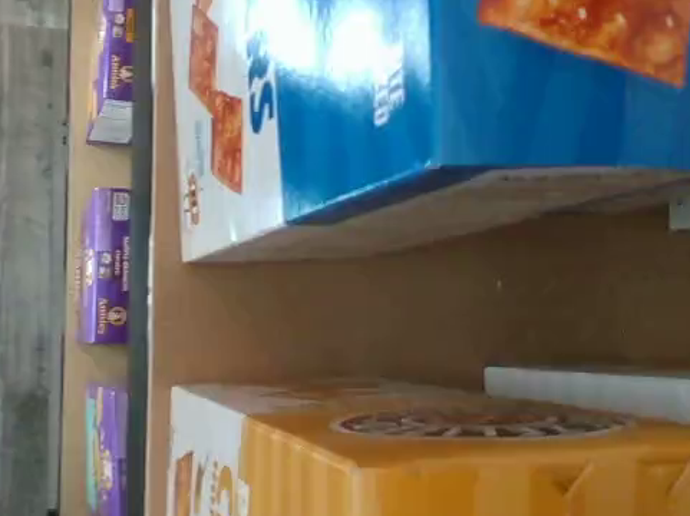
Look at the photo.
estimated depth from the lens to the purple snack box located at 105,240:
76.7 cm
